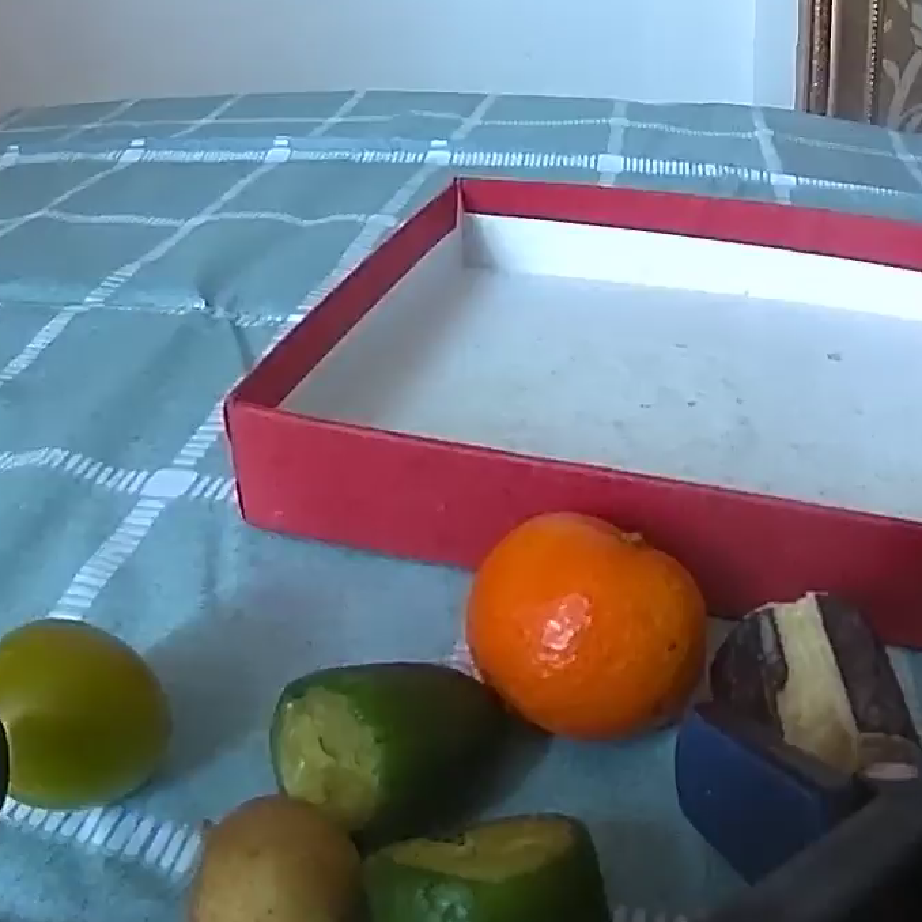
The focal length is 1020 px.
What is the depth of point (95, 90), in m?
0.87
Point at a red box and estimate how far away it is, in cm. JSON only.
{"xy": [525, 336], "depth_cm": 31.8}
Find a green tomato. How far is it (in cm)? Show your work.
Location: (80, 705)
Edge pixels: (36, 622), (111, 801)
Apparent size = √((111 - 36)² + (801 - 622)²) = 194 px
True size ≈ 3.3 cm
Depth = focal length · true size / apparent size = 1020 · 3.3 / 194 = 17.4 cm
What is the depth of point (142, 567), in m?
0.23
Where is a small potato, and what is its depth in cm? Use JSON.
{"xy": [276, 895], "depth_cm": 12.7}
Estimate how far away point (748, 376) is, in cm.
28.7
